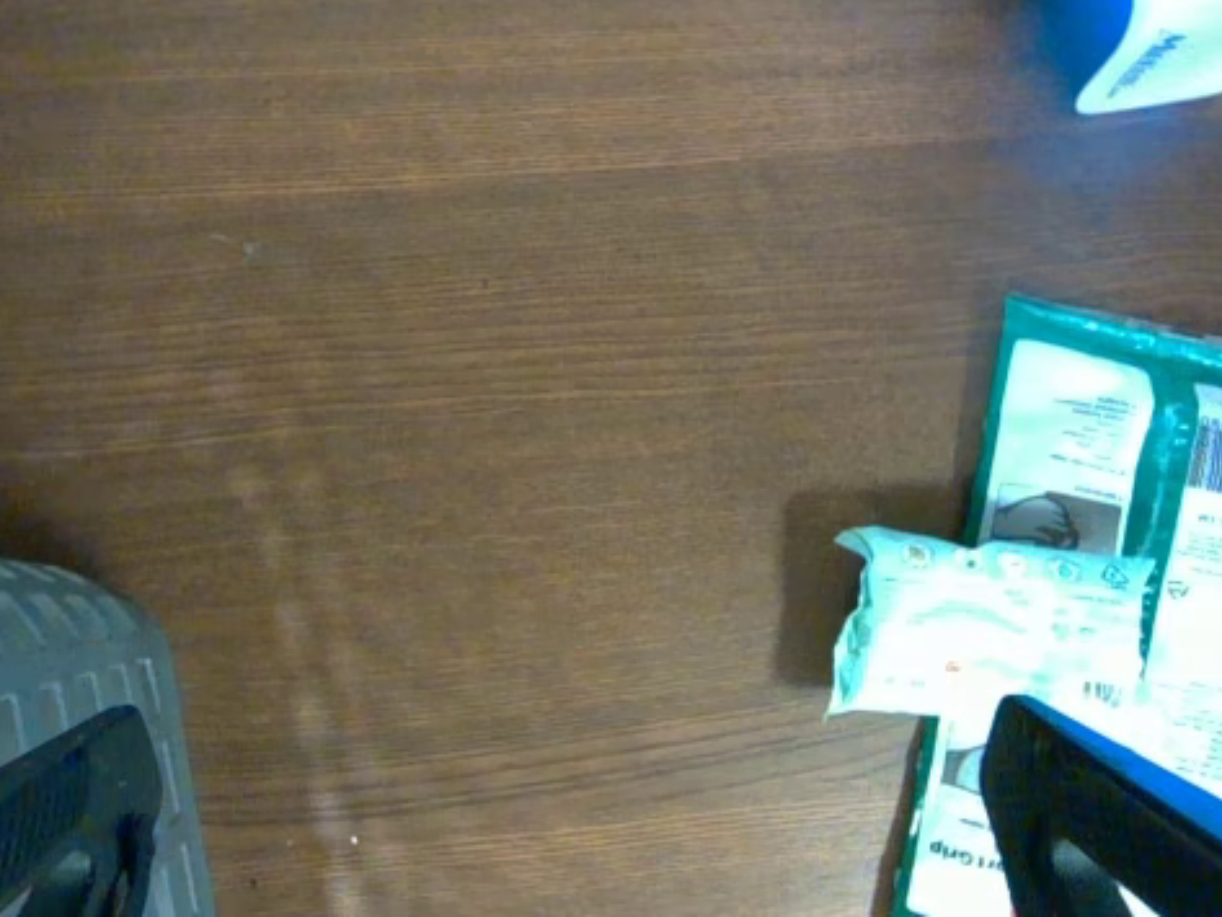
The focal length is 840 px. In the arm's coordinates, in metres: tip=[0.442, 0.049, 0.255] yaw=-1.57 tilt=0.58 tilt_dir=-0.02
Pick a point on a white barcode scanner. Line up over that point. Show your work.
White barcode scanner: pixel (1197, 37)
Where the gripper would land: (564, 610)
Offset right in the image ≈ 0.255 m
Offset up in the image ≈ 0.236 m
Image right, in the arm's axes = (cos(yaw), sin(yaw)) = (cos(-1.57), sin(-1.57)) = (0.001, -1.000)
Image up, in the arm's axes = (-sin(yaw), cos(yaw)) = (1.000, 0.001)
Move = offset right × image right + offset up × image up = 0.255 × (0.001, -1.000) + 0.236 × (1.000, 0.001) = (0.236, -0.255) m
Goal = tip + move = (0.442, 0.049) + (0.236, -0.255) = (0.678, -0.206) m
Distance to move = √(0.236² + (-0.255)²) = 0.347 m
Lined up before moving (within 0.02 m)? 0.347 ≥ 0.02, so no
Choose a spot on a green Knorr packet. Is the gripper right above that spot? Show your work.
Green Knorr packet: pixel (1150, 417)
Where the gripper would land: (564, 610)
Offset right in the image ≈ 0.250 m
Offset up in the image ≈ 0.085 m
Image right, in the arm's axes = (cos(yaw), sin(yaw)) = (cos(-1.57), sin(-1.57)) = (0.001, -1.000)
Image up, in the arm's axes = (-sin(yaw), cos(yaw)) = (1.000, 0.001)
Move = offset right × image right + offset up × image up = 0.250 × (0.001, -1.000) + 0.085 × (1.000, 0.001) = (0.085, -0.250) m
Goal = tip + move = (0.442, 0.049) + (0.085, -0.250) = (0.527, -0.201) m
Distance to move = √(0.085² + (-0.250)²) = 0.264 m
Lined up (within 0.02 m)? 0.264 ≥ 0.02, so no
